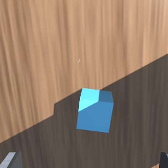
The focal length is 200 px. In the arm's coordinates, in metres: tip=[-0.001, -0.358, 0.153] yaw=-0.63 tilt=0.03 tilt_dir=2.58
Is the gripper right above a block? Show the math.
Block: at (95, 110)
Where the gripper would land: (94, 103)
Error right in the picture ≈ 0.002 m
Error up in the picture ≈ -0.006 m
Picture right, in the arm's axes = (cos(yaw), sin(yaw)) = (cos(-0.63), sin(-0.63)) = (0.808, -0.589)
Picture up, in the arm's axes = (-sin(yaw), cos(yaw)) = (0.589, 0.808)
Move = error right × picture right + error up × picture up = 0.002 × (0.808, -0.589) + (-0.006) × (0.589, 0.808) = (-0.002, -0.006) m
Target = tip + move = (-0.001, -0.358) + (-0.002, -0.006) = (-0.003, -0.364) m
Distance to move = √((-0.002)² + (-0.006)²) = 0.006 m
Lined up (within 0.02 m)? 0.006 < 0.02, so yes
